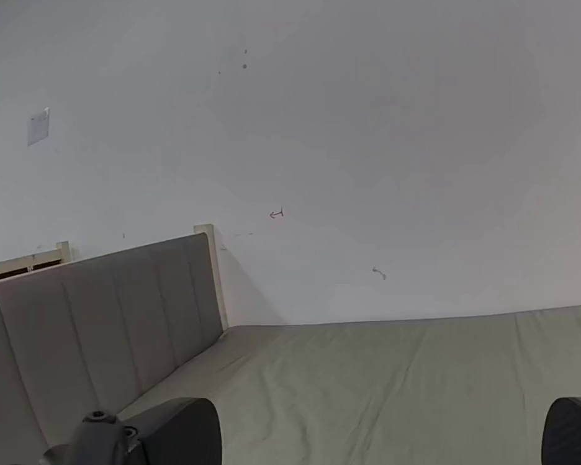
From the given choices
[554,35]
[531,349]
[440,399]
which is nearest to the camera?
[440,399]

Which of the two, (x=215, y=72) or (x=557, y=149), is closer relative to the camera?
(x=557, y=149)

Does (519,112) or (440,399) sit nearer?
(440,399)

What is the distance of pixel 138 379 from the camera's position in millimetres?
820

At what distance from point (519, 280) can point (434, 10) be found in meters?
0.961

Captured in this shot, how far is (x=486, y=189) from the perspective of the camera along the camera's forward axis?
0.983 metres

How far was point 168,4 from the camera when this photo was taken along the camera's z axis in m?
1.287

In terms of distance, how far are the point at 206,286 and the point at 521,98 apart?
1.222 metres

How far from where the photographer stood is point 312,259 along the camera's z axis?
118.9cm

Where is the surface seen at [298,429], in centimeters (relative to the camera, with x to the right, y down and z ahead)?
(0.0, 36.7, 59.9)

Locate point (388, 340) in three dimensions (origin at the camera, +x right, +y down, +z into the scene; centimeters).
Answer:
(27.2, 31.2, 95.3)

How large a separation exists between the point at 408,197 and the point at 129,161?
1.121m

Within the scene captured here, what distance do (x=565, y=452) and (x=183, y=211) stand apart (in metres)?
1.367

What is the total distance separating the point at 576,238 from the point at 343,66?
97.7 cm

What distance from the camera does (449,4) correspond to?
3.100ft

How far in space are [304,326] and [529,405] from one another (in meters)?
0.788

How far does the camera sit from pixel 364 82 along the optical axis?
1072 millimetres

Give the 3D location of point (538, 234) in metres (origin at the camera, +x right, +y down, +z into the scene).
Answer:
(0.788, 0.002, 0.938)

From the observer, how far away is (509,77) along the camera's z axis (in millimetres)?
914

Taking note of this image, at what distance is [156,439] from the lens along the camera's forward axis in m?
0.071

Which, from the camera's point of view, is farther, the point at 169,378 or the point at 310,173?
the point at 310,173

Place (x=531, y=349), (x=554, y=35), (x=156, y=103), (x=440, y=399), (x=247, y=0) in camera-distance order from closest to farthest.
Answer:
(x=440, y=399)
(x=531, y=349)
(x=554, y=35)
(x=247, y=0)
(x=156, y=103)

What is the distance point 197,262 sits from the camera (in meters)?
1.162
